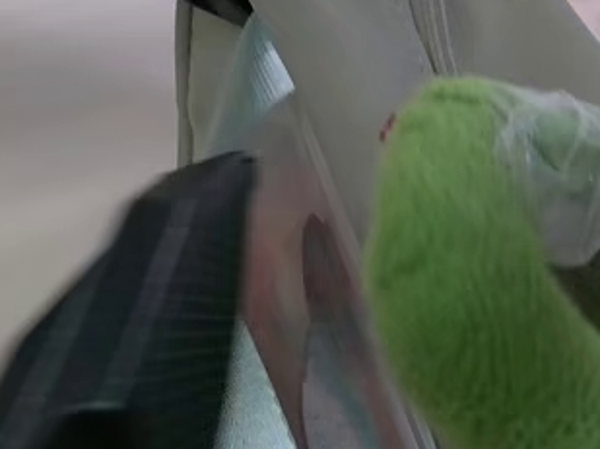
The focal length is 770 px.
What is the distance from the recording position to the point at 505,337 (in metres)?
0.091

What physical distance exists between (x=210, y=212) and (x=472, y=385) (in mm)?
38

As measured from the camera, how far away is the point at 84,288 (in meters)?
0.073

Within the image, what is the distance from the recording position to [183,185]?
90mm

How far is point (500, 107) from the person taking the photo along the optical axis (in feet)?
0.326

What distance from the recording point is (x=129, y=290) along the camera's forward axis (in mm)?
72

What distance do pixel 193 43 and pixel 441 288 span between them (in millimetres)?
119

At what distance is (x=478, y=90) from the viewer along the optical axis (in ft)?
0.328

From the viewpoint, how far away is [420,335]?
94 mm

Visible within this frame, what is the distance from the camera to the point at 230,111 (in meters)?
0.161

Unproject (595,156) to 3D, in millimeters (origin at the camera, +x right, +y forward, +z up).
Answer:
(41, 102, 9)

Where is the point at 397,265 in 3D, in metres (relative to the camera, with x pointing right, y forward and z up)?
(0.012, 0.096, -0.005)

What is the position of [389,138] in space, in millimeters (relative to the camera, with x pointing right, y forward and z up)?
(12, 105, 12)

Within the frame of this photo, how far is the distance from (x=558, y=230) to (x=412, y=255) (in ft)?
0.074

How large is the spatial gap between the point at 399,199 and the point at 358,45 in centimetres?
5.9

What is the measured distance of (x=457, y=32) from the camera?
0.163 meters
